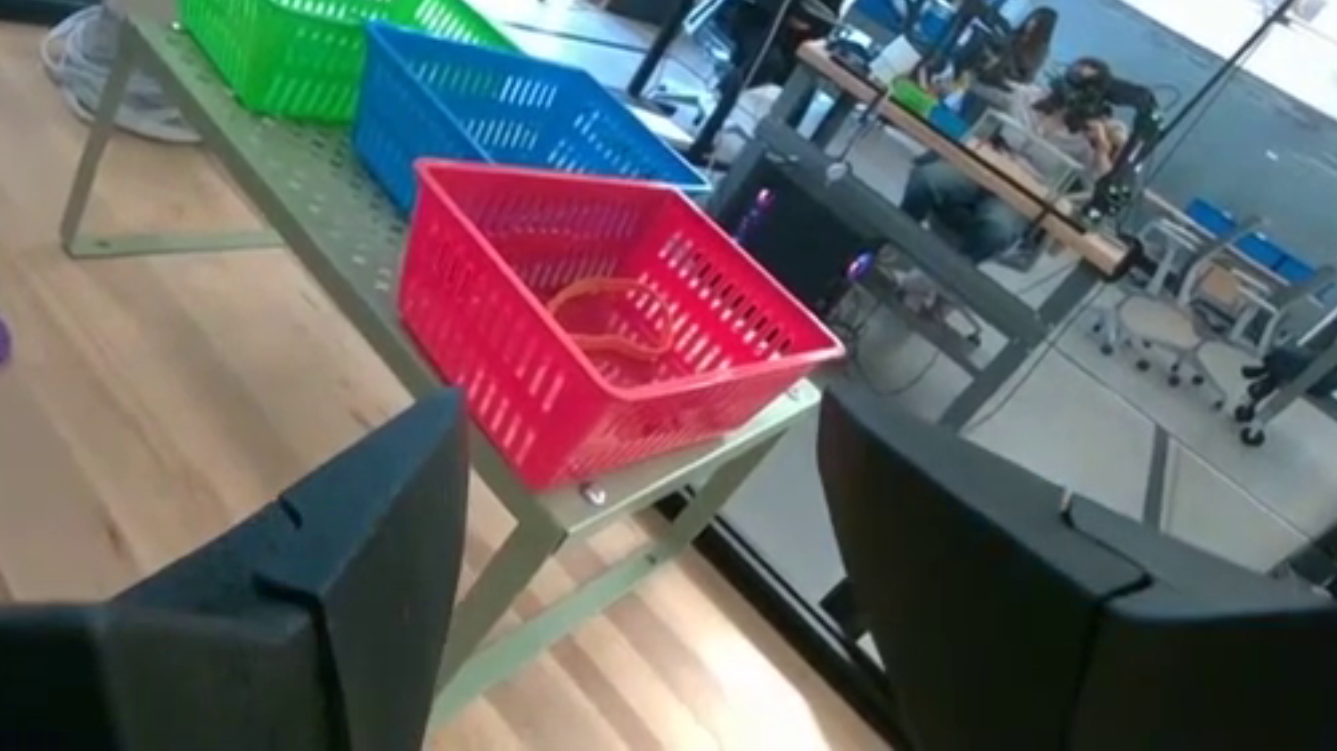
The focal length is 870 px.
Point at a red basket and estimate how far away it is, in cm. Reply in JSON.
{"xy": [522, 231], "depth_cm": 33.9}
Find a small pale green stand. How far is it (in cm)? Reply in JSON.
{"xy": [290, 164], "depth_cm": 36.8}
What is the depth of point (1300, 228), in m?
3.864
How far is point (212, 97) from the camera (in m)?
0.380
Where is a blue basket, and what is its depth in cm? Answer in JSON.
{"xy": [522, 121], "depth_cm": 46.2}
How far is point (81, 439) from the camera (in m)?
0.371
